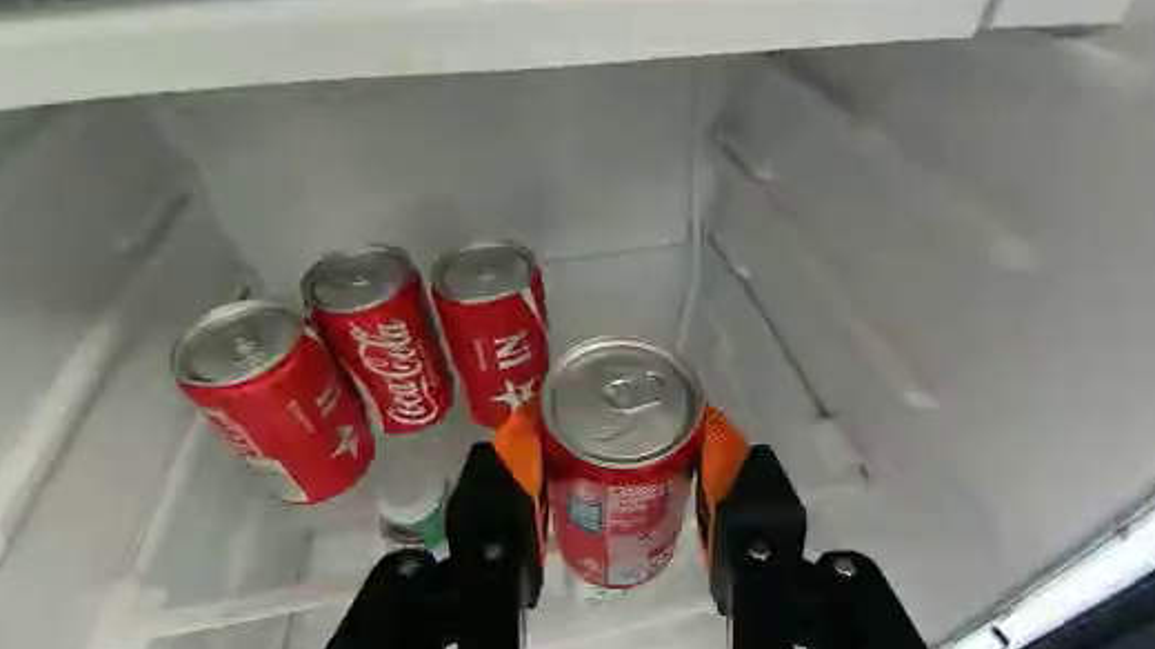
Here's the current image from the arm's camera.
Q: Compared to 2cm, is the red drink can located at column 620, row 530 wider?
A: yes
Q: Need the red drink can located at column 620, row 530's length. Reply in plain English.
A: In real life, the red drink can located at column 620, row 530 is about 7.6cm long.
